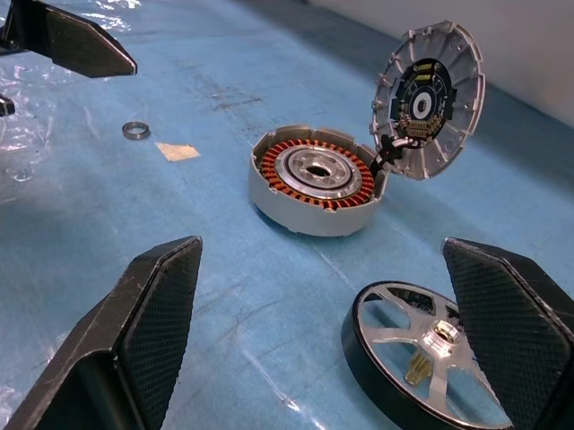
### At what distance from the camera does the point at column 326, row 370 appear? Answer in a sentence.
The camera is 6.7 inches from the point at column 326, row 370.

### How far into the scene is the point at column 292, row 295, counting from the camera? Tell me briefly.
About 7.7 inches.

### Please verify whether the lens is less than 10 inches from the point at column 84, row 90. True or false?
false

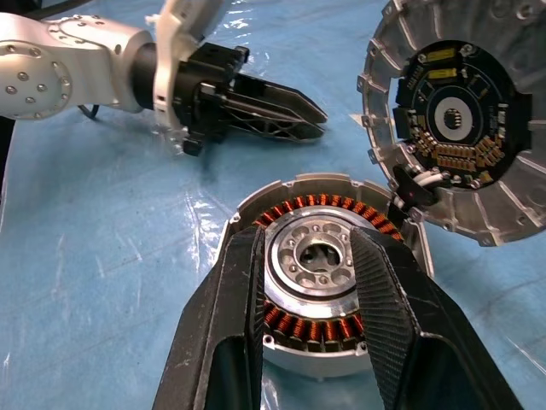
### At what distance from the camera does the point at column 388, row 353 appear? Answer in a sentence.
The camera is 2.8 inches from the point at column 388, row 353.

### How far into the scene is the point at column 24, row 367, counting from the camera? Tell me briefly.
About 6.6 inches.

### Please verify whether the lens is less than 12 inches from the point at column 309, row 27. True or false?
false

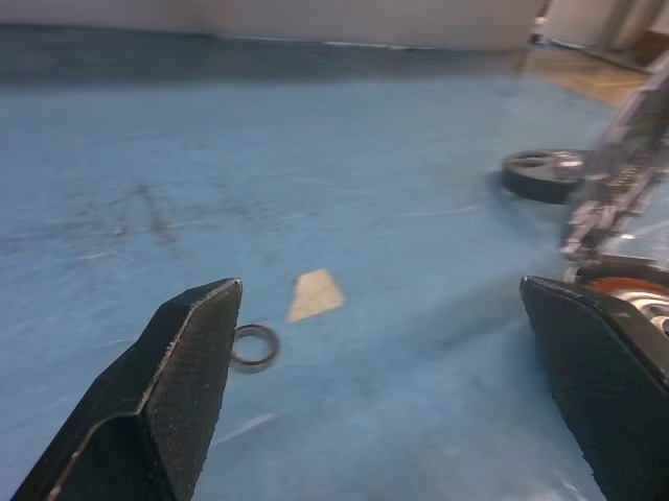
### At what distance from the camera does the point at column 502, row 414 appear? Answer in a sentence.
The camera is 5.9 inches from the point at column 502, row 414.

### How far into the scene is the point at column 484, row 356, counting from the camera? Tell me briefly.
About 6.7 inches.

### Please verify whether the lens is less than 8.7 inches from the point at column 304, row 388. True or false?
true

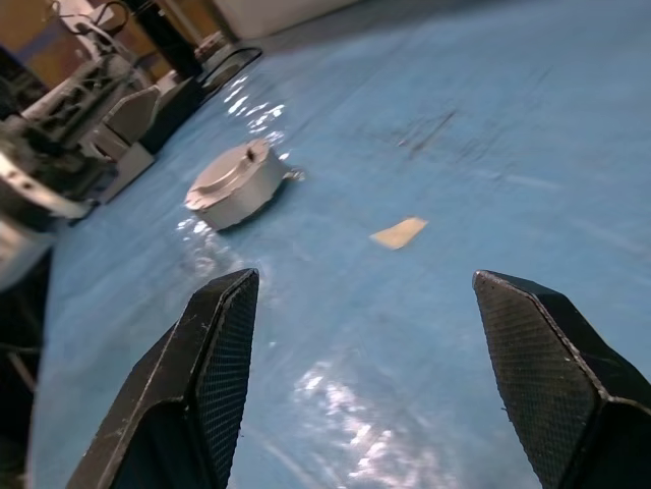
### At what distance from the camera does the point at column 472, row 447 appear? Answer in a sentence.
The camera is 5.7 inches from the point at column 472, row 447.

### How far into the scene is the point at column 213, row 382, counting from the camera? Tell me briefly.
About 2.6 inches.

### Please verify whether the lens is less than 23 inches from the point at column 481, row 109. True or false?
true

